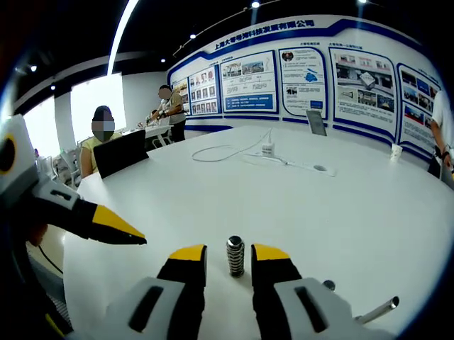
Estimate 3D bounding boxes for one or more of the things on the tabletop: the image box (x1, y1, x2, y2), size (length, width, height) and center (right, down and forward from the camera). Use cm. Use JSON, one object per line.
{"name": "metal spring", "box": [226, 236, 245, 278], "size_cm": [1.3, 1.2, 5.9], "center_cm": [0.8, 8.5, 12.0]}

